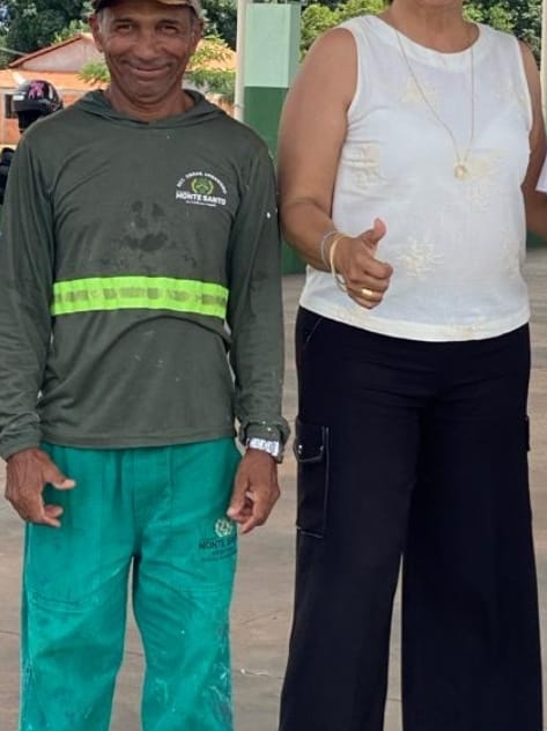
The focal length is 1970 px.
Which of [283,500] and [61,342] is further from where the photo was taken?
[283,500]

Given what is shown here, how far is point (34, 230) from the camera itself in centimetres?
311

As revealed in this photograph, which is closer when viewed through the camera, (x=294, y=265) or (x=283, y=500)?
(x=283, y=500)

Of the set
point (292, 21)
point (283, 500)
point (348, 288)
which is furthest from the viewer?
point (292, 21)

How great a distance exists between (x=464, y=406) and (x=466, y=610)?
36 centimetres

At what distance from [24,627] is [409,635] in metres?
0.66

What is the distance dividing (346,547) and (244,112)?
12.1 meters

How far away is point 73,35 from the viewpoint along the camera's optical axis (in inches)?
1884

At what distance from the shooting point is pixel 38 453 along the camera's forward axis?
3.10m

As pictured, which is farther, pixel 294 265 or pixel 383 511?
pixel 294 265

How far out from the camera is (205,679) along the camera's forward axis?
127 inches

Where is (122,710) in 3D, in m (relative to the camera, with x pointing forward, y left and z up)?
(4.37, 0.33, -0.76)

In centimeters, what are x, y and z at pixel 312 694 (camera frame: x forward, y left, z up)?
(325, -6, -54)

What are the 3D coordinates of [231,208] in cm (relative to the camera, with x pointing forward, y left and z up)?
(316, 7, 25)

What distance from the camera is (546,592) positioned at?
5.46 m

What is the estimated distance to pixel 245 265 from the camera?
10.5ft

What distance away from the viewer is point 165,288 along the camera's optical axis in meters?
3.12

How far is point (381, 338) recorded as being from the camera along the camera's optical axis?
10.4 ft

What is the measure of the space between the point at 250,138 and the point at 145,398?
1.51 feet

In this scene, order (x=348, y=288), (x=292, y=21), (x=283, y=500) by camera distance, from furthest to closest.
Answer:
1. (x=292, y=21)
2. (x=283, y=500)
3. (x=348, y=288)

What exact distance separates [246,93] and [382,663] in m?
12.1

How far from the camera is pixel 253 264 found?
3216 mm

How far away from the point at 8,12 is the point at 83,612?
4677cm
